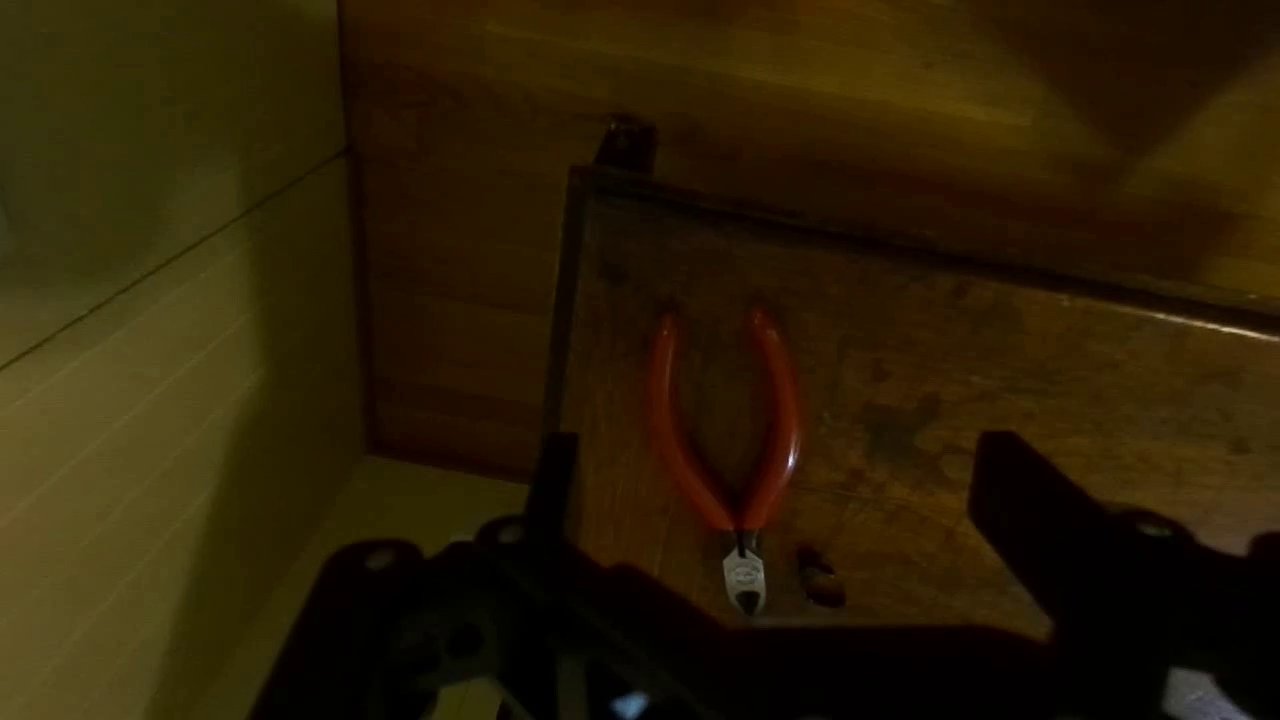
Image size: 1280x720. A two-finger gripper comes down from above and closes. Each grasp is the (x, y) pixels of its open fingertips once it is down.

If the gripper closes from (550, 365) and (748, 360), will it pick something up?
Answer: No

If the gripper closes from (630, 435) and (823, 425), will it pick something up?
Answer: Yes

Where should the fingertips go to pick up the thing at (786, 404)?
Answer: [[652, 491], [839, 452]]

